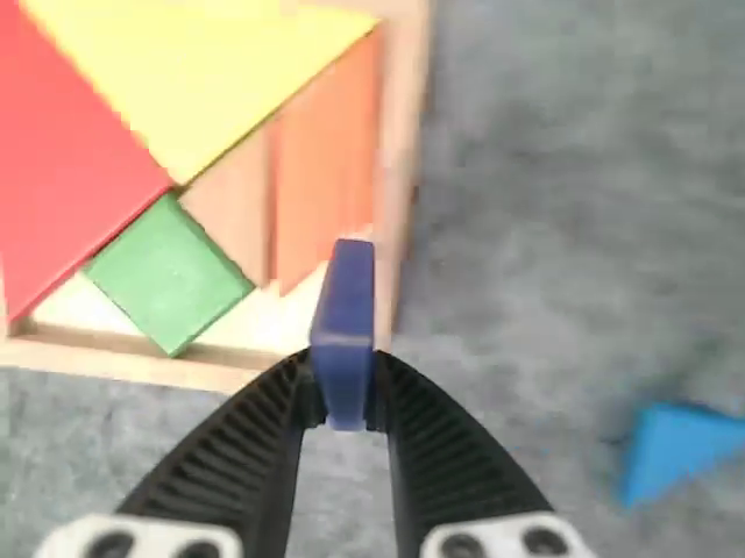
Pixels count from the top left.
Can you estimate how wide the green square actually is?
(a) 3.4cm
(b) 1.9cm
(a) 3.4cm
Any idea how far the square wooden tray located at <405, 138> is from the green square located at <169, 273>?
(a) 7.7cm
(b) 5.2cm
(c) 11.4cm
(a) 7.7cm
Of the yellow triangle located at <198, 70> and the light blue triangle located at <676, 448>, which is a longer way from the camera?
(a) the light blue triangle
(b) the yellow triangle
(a) the light blue triangle
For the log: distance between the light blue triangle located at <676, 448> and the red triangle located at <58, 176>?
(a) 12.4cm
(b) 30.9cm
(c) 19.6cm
(c) 19.6cm
